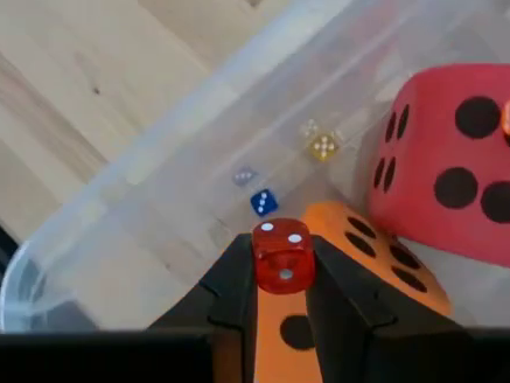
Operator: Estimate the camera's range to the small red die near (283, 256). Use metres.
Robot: The small red die near (283, 256) sits about 0.091 metres away.
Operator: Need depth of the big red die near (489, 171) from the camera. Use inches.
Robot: Close to 5.8 inches.
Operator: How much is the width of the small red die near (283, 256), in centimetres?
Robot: Best guess: 1.4 centimetres.
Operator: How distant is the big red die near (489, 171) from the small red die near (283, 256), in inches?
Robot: Just about 4.2 inches.
